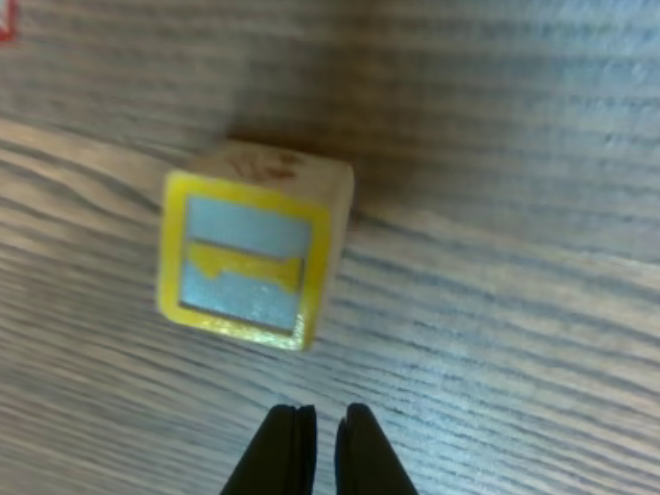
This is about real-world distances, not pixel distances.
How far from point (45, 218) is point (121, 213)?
0.071ft

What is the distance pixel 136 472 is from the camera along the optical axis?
6.33 inches

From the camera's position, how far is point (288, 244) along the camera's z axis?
9.1cm

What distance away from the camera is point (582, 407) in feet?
0.428

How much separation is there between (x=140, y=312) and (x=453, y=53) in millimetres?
97

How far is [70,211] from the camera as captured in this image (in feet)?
0.438

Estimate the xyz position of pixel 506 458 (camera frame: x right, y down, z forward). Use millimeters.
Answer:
(43, 52, 139)

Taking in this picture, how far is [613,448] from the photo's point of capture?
0.437 ft

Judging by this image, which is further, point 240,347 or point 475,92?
point 240,347

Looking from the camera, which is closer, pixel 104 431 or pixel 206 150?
pixel 206 150

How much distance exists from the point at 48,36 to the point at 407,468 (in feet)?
0.444

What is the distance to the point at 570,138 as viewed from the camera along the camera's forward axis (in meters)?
0.110

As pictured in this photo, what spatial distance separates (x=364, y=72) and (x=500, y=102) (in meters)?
0.028

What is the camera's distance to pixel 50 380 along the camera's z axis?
0.154m

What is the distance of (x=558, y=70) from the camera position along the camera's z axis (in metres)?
0.106

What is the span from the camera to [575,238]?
11.7 cm

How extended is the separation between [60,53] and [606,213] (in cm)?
12.2

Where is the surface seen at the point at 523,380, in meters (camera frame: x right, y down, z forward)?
(0.045, 0.031, 0.130)

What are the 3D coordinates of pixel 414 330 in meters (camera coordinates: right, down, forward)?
(0.019, 0.019, 0.130)
